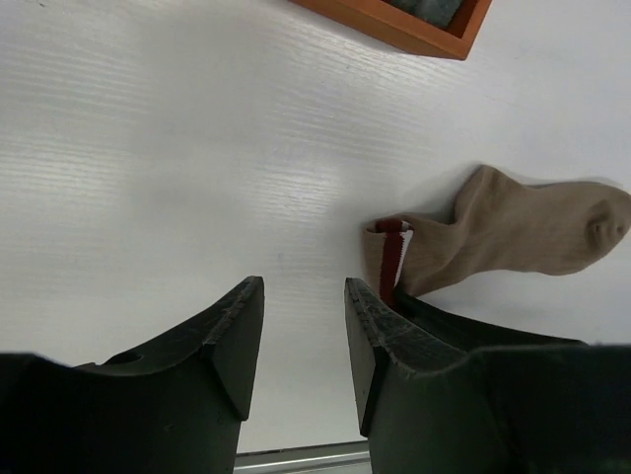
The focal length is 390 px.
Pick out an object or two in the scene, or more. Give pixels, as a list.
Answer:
- grey sock (434, 8)

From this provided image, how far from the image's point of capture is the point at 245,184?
21.7cm

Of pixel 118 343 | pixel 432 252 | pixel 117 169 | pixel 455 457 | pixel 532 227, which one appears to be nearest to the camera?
pixel 455 457

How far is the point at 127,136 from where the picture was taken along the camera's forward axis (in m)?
0.189

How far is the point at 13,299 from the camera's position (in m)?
0.209

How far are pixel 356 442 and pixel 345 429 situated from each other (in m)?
0.027

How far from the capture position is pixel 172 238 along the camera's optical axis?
219 mm

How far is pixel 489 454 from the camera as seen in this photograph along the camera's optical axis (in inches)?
1.34

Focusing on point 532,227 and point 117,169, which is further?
point 532,227

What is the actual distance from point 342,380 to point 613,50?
301mm

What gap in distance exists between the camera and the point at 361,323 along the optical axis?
0.317 ft

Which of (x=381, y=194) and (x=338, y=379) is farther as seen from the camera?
(x=338, y=379)

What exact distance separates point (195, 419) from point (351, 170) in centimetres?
18.5

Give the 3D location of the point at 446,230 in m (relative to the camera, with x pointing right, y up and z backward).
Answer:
(0.087, 0.008, -0.263)

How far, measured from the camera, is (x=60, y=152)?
183mm

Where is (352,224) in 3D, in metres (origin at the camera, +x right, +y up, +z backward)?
(0.022, 0.012, -0.250)

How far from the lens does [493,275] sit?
0.312 meters

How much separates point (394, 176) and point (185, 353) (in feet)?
0.633
